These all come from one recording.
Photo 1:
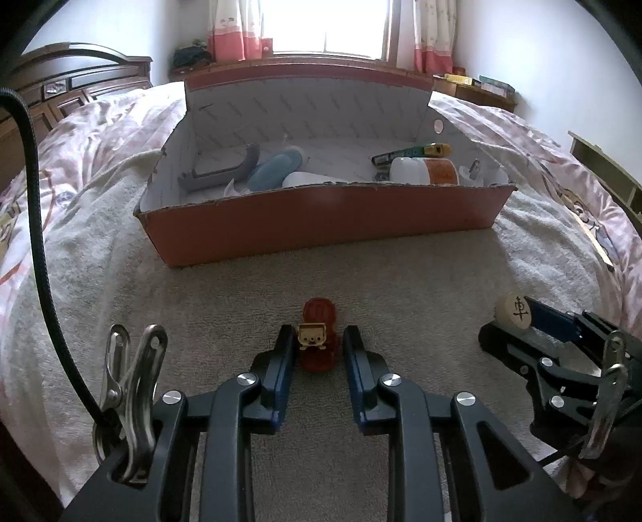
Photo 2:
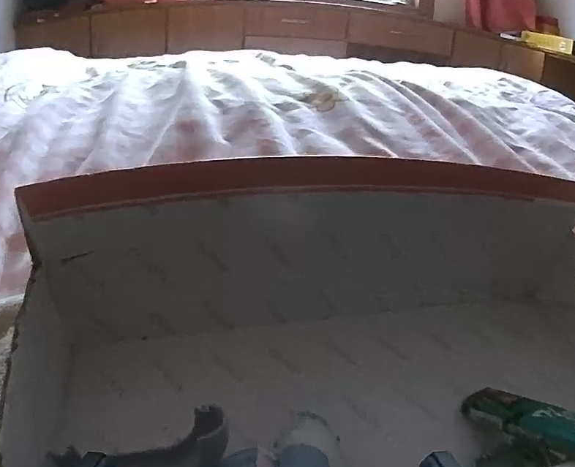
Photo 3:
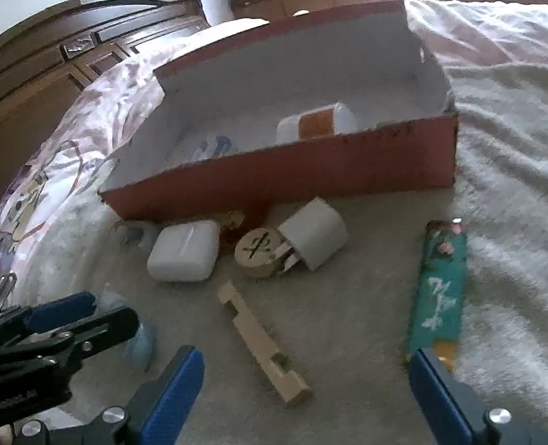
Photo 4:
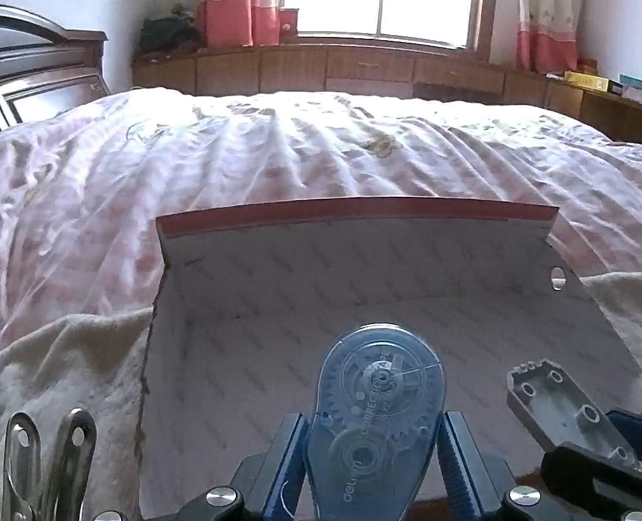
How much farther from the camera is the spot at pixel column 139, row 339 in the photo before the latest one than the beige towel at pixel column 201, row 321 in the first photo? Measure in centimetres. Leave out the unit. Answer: 5.1
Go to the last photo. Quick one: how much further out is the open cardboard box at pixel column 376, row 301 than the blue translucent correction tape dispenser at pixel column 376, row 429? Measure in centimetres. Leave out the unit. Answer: 18.6
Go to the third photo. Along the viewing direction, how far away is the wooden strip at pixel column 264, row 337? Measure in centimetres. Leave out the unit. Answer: 14.5
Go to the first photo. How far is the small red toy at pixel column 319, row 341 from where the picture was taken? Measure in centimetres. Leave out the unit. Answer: 11.1
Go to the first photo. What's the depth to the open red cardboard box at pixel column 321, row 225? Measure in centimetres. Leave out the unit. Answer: 14.2
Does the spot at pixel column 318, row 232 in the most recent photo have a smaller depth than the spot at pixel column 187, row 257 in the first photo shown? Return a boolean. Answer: false
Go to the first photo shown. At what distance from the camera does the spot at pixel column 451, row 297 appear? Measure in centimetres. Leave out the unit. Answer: 14.3
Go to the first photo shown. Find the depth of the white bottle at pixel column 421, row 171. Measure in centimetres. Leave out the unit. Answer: 14.9
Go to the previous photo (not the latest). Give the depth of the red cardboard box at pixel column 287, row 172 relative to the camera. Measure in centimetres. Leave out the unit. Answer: 19.1
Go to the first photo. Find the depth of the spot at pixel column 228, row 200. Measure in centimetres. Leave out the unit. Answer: 11.2
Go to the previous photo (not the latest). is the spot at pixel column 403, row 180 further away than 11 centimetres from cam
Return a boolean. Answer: true
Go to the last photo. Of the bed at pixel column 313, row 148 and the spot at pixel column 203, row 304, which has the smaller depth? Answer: spot at pixel column 203, row 304
